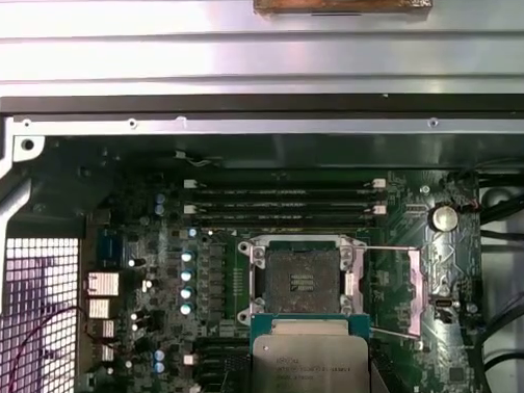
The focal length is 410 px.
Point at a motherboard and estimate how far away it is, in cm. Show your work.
Position in the image: (203, 249)
Endpoints: (88, 289), (480, 292)
Span in the image = sqrt((480 - 88)^2 + (292 - 289)^2) = 392 px
Actual span: about 30.0 cm
Depth = focal length * actual span / span in the image = 410 * 30.0 / 392 = 31.4 cm
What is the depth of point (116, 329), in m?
0.321
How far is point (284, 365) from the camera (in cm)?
15.1
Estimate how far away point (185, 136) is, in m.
0.193
